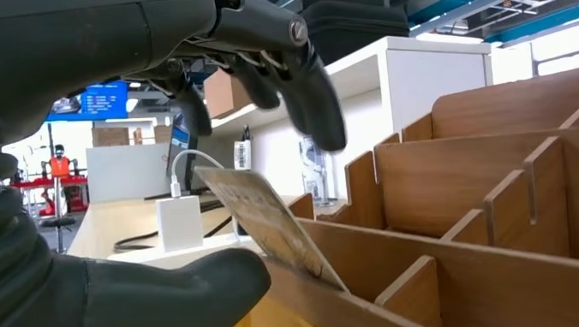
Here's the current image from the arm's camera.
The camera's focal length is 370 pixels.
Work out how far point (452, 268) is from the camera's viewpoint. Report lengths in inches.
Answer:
4.1 in.
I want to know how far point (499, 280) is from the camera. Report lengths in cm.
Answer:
9.3 cm.
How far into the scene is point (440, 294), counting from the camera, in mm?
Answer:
106 mm.
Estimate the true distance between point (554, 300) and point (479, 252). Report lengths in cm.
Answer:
1.8 cm.
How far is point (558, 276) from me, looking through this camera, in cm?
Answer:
8.3 cm.
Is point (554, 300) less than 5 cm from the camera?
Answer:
No.
